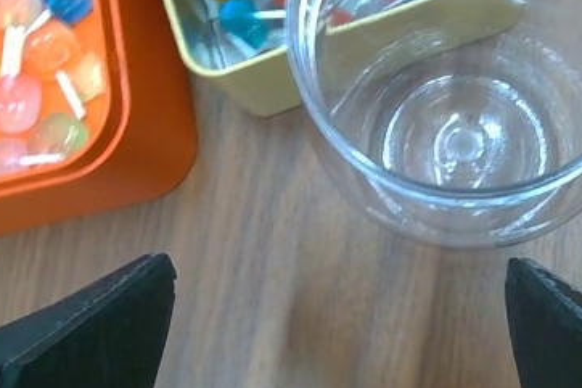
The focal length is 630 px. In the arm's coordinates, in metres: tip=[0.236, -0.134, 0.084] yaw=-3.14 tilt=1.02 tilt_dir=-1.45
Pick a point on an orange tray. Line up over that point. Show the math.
Orange tray: at (140, 155)
Spot straight below the gripper: (386, 275)
Offset right in the picture ≈ -0.074 m
Offset up in the picture ≈ 0.037 m
Picture right, in the arm's axes = (cos(yaw), sin(yaw)) = (cos(-3.14), sin(-3.14)) = (-1.000, -0.002)
Picture up, in the arm's axes = (-sin(yaw), cos(yaw)) = (0.002, -1.000)
Move = offset right * picture right + offset up * picture up = -0.074 * (-1.000, -0.002) + 0.037 * (0.002, -1.000) = (0.074, -0.037) m
Target = tip + move = (0.236, -0.134) + (0.074, -0.037) = (0.310, -0.171) m
Distance to move = sqrt(0.074^2 + (-0.037)^2) = 0.083 m
Already lined up (within 0.02 m)? 0.083 >= 0.02, so no
